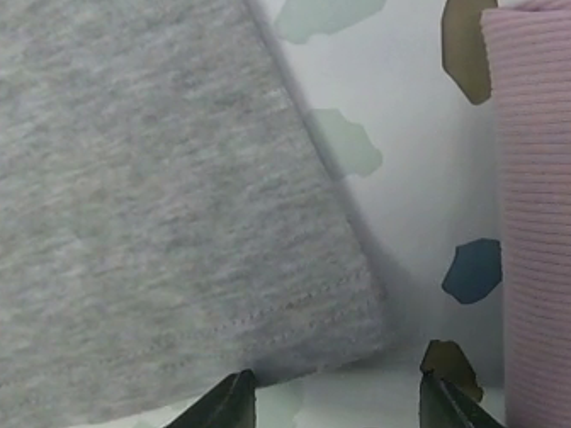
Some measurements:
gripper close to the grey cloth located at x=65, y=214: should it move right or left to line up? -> left
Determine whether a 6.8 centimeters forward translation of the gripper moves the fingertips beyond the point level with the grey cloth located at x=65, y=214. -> yes
